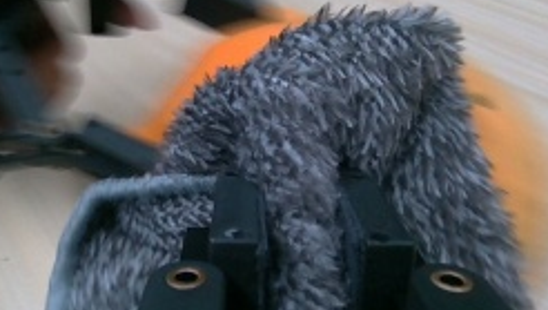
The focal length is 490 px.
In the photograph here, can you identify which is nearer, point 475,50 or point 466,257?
point 466,257

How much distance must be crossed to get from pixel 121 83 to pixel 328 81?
0.22 m

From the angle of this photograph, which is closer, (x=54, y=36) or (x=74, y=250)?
(x=74, y=250)

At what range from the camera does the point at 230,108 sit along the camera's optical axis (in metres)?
0.10

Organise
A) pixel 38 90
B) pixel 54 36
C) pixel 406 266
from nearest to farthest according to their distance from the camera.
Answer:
pixel 406 266, pixel 38 90, pixel 54 36

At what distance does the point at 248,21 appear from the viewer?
0.640 ft

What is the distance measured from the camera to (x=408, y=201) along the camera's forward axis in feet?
0.33

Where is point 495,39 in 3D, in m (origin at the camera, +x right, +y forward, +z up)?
(0.119, 0.271, 0.063)

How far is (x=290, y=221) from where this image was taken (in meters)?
0.09

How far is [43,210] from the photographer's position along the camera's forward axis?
0.755 feet

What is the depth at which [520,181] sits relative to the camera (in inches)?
8.15

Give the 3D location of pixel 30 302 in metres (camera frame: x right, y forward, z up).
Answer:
(-0.104, 0.198, -0.063)

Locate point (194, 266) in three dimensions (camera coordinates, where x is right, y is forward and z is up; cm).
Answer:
(-1.2, 7.2, -1.7)

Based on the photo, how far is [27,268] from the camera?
209mm

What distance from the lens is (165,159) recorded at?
108mm

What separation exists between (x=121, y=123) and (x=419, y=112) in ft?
0.64

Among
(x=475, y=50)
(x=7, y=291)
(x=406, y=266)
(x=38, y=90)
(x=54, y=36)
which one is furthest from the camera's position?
(x=475, y=50)

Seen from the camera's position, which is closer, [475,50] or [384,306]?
[384,306]

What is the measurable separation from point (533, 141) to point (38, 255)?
228 millimetres

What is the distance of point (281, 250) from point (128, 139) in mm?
76

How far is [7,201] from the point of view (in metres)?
0.24
